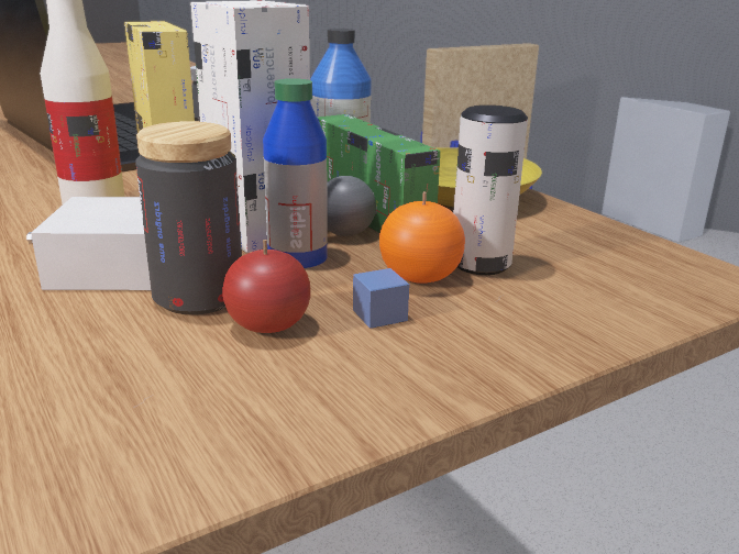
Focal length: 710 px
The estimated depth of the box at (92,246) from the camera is 54.0 cm.
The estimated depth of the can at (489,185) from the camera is 56.0 cm.
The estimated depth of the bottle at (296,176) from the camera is 56.8 cm.
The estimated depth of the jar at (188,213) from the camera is 48.3 cm.
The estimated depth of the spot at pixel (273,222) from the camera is 59.2 cm.
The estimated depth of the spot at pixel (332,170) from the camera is 74.1 cm.
